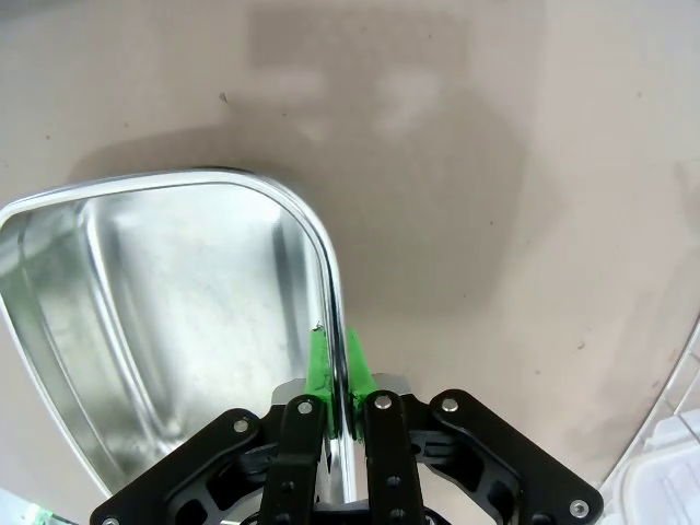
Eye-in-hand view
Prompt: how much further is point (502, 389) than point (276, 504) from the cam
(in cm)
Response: about 11.6 cm

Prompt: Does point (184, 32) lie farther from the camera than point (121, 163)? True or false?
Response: false

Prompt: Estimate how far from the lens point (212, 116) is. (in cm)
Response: about 13.4 cm

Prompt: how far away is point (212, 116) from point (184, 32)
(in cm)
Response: about 3.6 cm

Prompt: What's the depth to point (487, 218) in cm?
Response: about 15.0 cm

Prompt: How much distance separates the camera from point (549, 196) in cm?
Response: about 14.5 cm

